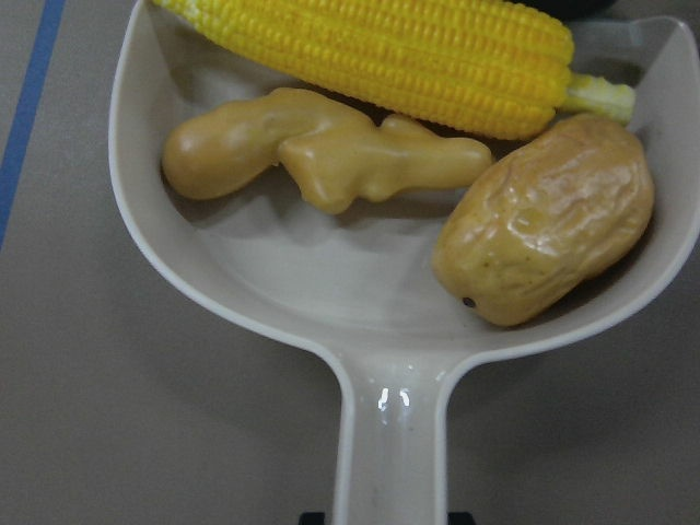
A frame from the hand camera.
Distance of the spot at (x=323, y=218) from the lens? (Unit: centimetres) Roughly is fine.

Approx. 22 centimetres

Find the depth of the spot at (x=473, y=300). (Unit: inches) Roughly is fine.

Approx. 7 inches

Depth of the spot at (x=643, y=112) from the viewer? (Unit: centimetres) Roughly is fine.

Approx. 22 centimetres

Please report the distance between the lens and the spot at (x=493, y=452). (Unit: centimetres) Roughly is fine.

Approx. 20 centimetres

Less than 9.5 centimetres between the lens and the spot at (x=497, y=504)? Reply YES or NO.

NO

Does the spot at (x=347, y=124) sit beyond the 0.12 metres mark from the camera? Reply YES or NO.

YES

